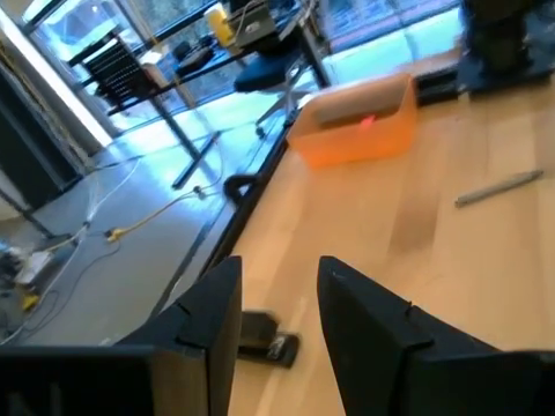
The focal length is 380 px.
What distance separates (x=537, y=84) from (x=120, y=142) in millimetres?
5255

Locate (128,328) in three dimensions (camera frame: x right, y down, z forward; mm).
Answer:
(-823, 668, 1998)

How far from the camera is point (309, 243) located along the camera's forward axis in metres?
0.505

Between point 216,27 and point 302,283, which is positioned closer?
point 302,283

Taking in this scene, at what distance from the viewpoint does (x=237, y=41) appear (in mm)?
2006

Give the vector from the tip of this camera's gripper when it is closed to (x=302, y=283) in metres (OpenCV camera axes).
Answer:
(0.028, 0.072, 0.348)

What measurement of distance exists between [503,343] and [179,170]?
131.27 inches

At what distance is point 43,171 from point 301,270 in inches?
207.24

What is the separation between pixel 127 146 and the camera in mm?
4887

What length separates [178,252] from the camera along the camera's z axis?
2.356 meters

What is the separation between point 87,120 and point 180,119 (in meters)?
1.570

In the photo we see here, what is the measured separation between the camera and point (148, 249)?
8.481 feet

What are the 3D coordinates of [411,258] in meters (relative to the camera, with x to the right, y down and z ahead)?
(0.142, 0.054, 0.413)

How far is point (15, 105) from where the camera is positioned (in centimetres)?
442.6

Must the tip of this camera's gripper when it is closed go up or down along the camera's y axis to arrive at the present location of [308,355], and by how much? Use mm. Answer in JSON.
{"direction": "down", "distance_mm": 130}

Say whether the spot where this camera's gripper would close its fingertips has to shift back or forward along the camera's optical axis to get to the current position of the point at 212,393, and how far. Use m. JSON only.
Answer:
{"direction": "back", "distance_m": 0.046}

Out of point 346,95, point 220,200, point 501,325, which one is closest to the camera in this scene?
point 501,325

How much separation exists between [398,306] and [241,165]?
113.15 inches

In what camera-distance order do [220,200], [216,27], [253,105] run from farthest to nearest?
1. [253,105]
2. [220,200]
3. [216,27]

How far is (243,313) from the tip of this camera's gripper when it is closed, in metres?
0.297

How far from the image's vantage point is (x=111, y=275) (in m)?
2.546

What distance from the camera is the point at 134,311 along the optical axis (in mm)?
2091

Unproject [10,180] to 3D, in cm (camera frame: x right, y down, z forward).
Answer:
(-344.6, -35.3, 455.2)

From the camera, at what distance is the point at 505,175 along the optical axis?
439 millimetres

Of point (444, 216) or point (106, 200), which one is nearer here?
point (444, 216)

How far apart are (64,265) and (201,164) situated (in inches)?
58.32

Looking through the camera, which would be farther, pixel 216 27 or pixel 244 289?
pixel 216 27
